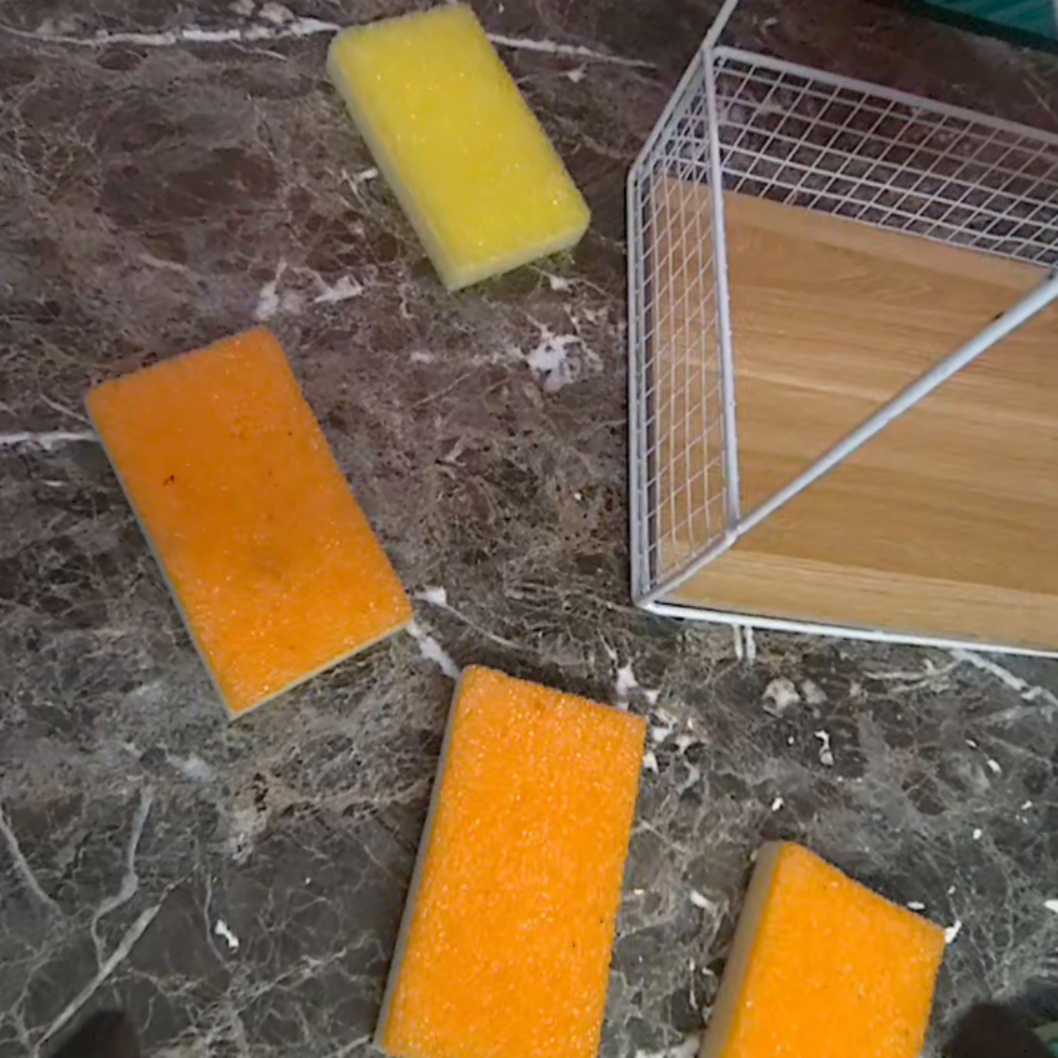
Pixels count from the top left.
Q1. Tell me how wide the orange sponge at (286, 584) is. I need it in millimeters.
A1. approx. 66 mm

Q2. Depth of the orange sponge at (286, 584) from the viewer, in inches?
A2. approx. 13.4 in

